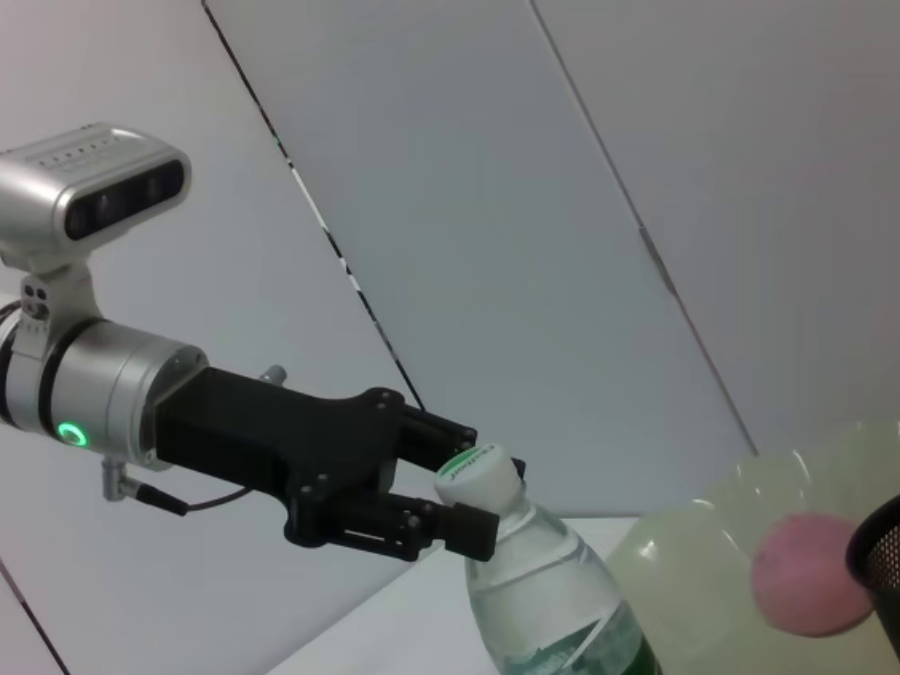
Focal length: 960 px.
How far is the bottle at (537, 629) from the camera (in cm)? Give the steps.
Physical span ≈ 5.9 cm
Opposite edges: (490, 654), (618, 586)
Apparent span = √((618 − 490)² + (654 − 586)²) = 145 px
Distance from the camera = focal length × physical span ÷ apparent span = 960 × 5.9 ÷ 145 = 39.1 cm
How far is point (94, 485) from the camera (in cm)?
84.3
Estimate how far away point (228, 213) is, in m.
0.916
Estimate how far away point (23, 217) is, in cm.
35.1
